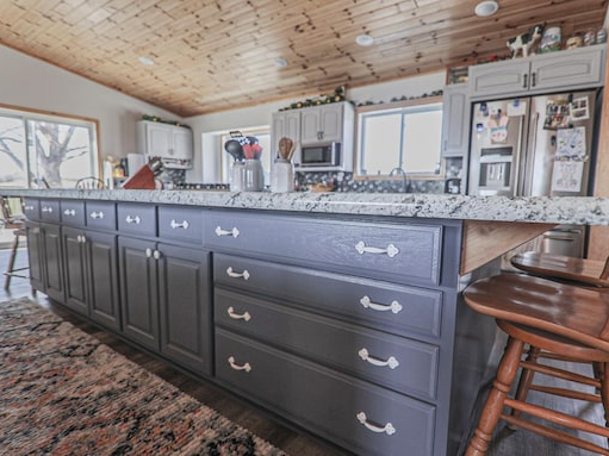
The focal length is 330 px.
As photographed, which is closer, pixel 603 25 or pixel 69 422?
pixel 69 422

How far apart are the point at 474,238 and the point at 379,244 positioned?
0.25m

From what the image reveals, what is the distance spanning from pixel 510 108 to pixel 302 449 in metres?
3.13

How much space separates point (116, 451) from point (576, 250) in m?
3.28

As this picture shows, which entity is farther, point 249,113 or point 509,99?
point 249,113

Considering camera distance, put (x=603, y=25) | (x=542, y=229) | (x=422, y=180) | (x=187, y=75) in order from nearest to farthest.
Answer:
(x=542, y=229) < (x=603, y=25) < (x=422, y=180) < (x=187, y=75)

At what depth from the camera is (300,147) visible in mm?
4857

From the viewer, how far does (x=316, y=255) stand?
106cm

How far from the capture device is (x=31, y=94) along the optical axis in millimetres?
5646

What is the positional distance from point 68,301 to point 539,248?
375 cm

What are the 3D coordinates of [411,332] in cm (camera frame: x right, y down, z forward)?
(29, 28, 88)

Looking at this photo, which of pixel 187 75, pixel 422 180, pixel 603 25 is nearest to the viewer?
pixel 603 25

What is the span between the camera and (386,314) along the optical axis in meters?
0.91

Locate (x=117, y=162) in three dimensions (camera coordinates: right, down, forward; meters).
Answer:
(-3.43, -1.21, 6.32)

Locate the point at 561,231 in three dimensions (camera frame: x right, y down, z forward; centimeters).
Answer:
(217, 3, 263)

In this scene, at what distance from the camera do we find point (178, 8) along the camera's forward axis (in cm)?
391

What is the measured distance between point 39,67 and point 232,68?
11.0 ft

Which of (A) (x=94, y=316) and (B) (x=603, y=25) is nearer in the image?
(A) (x=94, y=316)

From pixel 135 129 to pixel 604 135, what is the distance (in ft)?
23.7

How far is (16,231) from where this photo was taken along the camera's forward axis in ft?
10.6

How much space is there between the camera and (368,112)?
4.64 meters

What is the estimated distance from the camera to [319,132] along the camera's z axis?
15.4ft

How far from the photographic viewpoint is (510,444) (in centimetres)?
120
